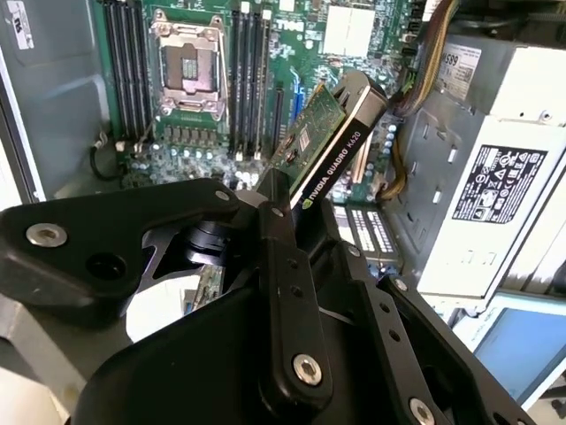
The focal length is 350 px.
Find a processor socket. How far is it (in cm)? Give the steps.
Position in the image: (191, 49)
Edge pixels: (160, 66), (225, 62)
Size in pixels = sqrt((225 - 160)^2 + (66 - 62)^2) = 65 px
Actual size ≈ 6.8 cm
Distance = focal length * actual size / size in pixels = 350 * 6.8 / 65 = 36.6 cm
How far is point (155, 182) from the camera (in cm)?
43.1
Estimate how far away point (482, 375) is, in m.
0.085
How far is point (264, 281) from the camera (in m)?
0.084
